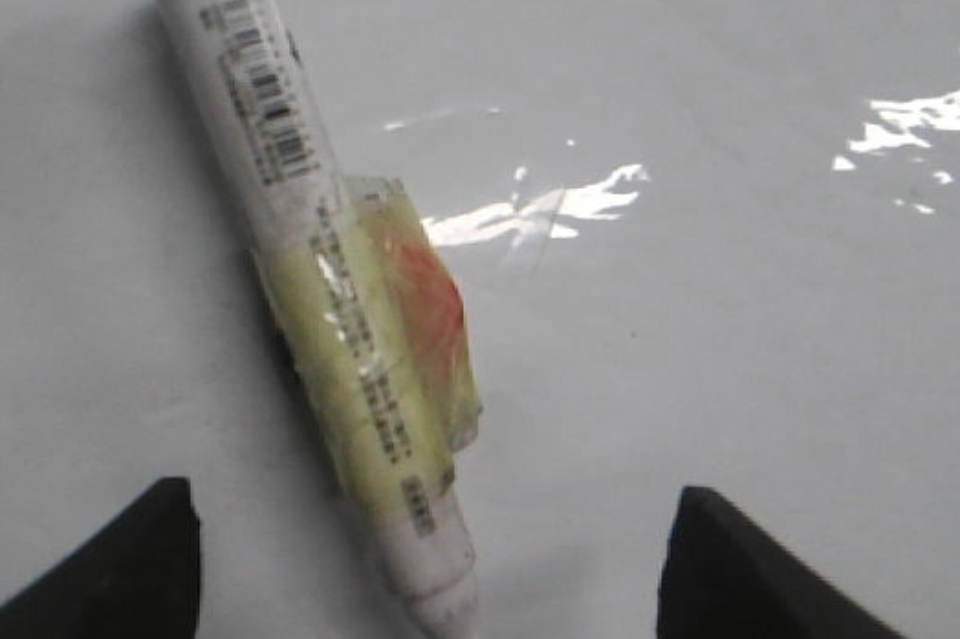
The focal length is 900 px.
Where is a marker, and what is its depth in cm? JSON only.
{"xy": [321, 271], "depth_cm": 13.0}
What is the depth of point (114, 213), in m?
0.149
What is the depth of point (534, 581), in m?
0.170
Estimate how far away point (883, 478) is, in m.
0.180
